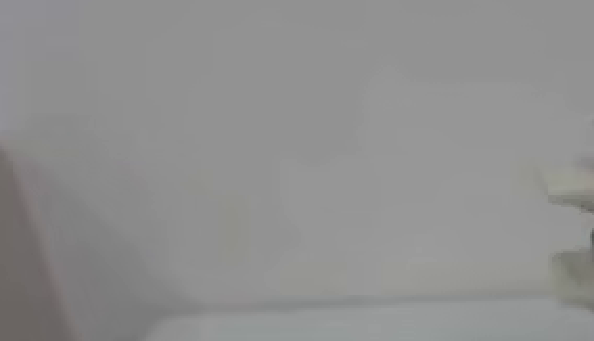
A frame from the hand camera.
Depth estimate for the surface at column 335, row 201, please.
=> 759 mm.
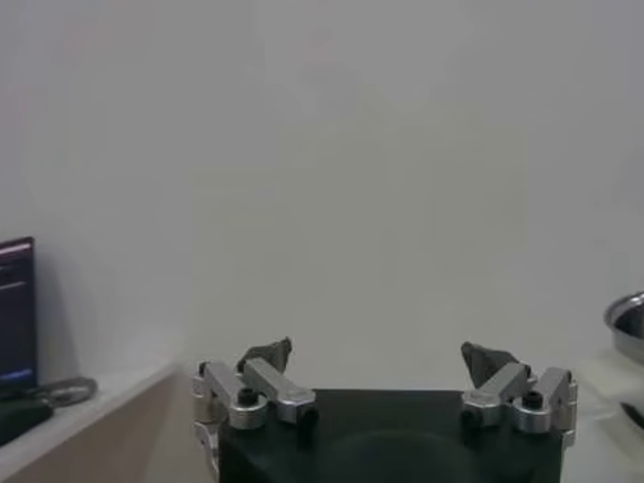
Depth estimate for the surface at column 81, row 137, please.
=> 779 mm.
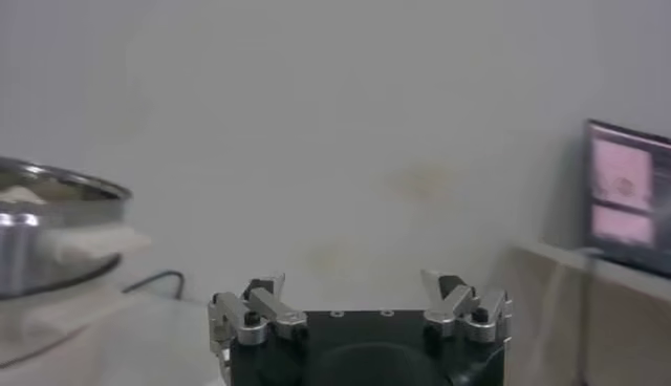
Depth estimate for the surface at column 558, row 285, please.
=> 513 mm.
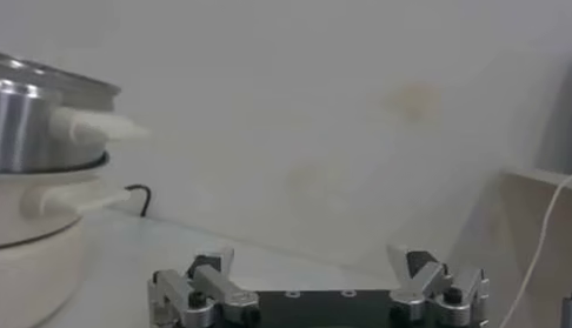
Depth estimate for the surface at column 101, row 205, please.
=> 313 mm.
